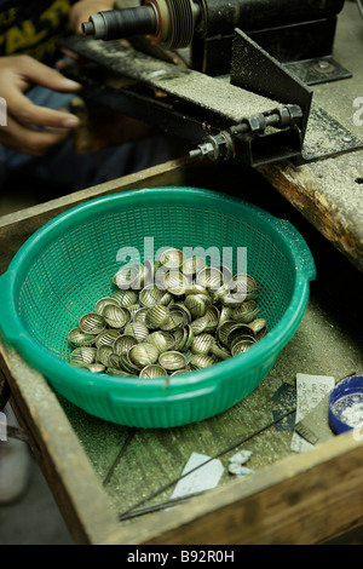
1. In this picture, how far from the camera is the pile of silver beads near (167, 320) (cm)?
Somewhere near 81.3 centimetres.
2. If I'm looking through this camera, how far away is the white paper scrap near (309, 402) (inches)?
29.9 inches, roughly.
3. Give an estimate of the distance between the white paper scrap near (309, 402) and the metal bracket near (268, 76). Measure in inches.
About 11.4 inches apart.
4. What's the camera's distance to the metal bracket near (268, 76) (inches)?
Estimated at 30.8 inches.
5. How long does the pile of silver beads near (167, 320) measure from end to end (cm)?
I make the pile of silver beads near (167, 320) about 17.7 centimetres.
